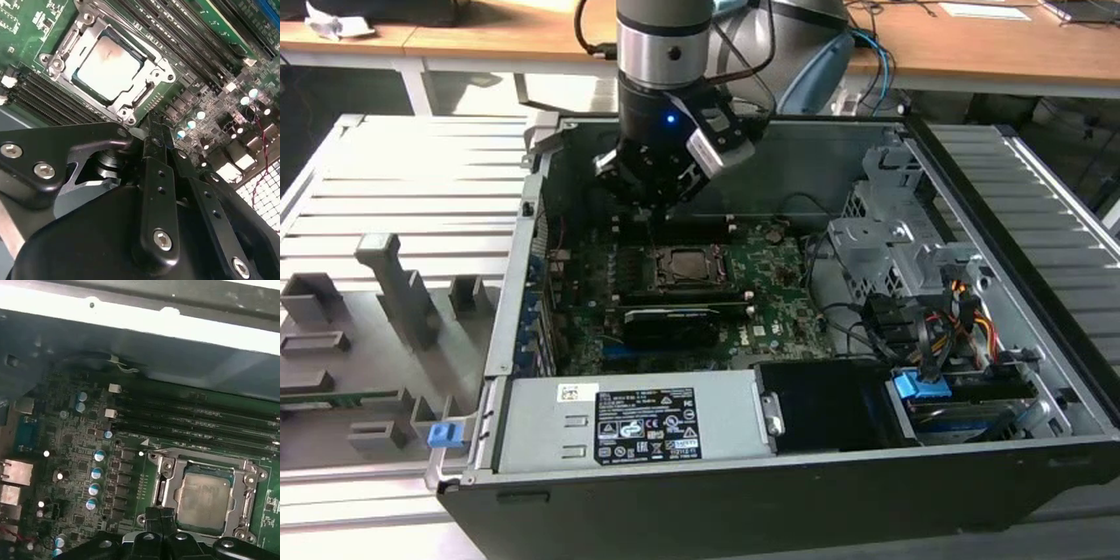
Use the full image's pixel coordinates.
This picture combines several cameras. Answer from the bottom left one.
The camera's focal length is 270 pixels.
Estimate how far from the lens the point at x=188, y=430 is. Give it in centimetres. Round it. 22 centimetres
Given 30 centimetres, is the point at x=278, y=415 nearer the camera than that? Yes
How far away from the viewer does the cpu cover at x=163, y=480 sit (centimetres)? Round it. 22 centimetres
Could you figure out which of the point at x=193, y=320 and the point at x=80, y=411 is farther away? The point at x=80, y=411
